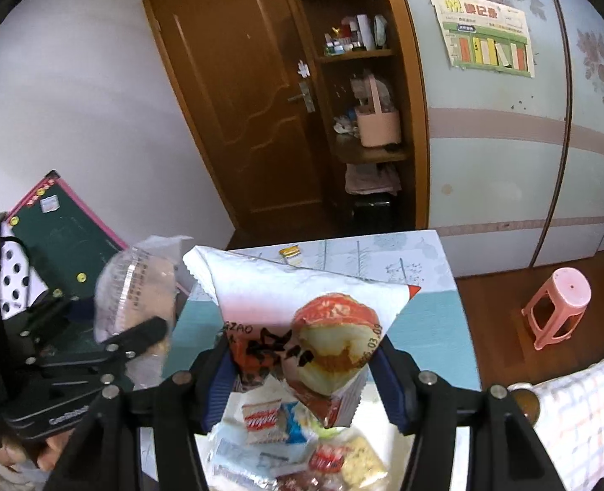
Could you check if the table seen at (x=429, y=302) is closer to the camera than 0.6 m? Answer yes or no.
yes
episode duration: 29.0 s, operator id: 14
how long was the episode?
The episode lasted 29.0 s.
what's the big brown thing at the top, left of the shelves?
It's a closed brown door with a metal handle.
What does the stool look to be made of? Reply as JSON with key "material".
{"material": "plastic"}
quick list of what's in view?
A gripper holding a snack packet, a table with more packets on it, a door, open shelves with a bag, a stool, a wall poster and a dark green board.
